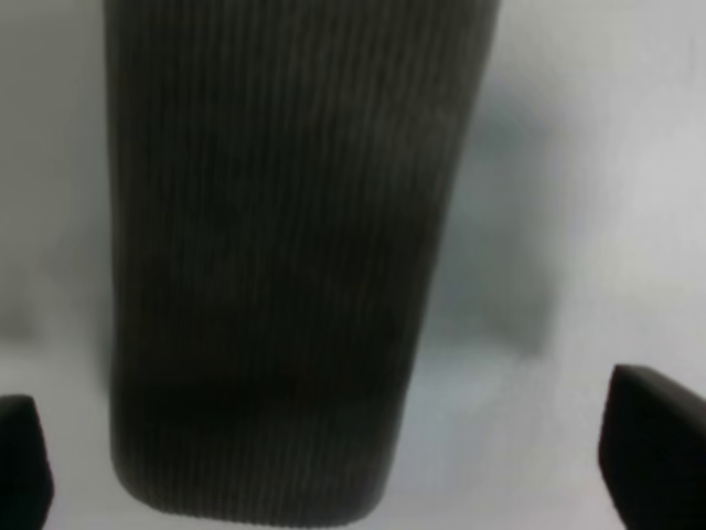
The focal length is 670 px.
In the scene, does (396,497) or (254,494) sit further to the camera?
(396,497)

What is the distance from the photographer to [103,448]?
0.486 ft

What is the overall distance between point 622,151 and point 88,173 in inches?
3.75

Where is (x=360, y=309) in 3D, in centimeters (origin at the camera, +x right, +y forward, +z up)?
(0.0, 11.0, -0.5)

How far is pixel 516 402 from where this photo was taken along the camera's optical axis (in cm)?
14.5

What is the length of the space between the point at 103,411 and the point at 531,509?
9.7 cm

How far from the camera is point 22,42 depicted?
0.11 m

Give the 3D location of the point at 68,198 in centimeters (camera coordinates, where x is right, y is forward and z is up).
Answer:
(-5.2, 12.3, 1.5)

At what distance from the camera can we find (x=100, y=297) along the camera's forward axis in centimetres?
13.2

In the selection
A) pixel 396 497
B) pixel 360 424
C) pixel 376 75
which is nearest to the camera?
pixel 376 75

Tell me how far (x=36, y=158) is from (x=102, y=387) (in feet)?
0.16

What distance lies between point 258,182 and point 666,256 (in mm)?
81

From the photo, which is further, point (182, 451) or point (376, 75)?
point (182, 451)

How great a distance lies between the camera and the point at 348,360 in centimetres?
11.4

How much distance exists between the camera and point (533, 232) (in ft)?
0.42

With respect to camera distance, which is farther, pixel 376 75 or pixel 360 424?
pixel 360 424

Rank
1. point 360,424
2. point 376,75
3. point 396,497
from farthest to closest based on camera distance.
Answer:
point 396,497, point 360,424, point 376,75

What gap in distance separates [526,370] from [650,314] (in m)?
0.03

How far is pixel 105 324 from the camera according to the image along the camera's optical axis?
0.440 feet

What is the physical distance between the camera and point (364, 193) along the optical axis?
0.332 ft

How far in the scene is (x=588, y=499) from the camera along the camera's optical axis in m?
0.16

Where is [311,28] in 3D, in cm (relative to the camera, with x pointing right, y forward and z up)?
(-0.6, 9.1, 3.4)
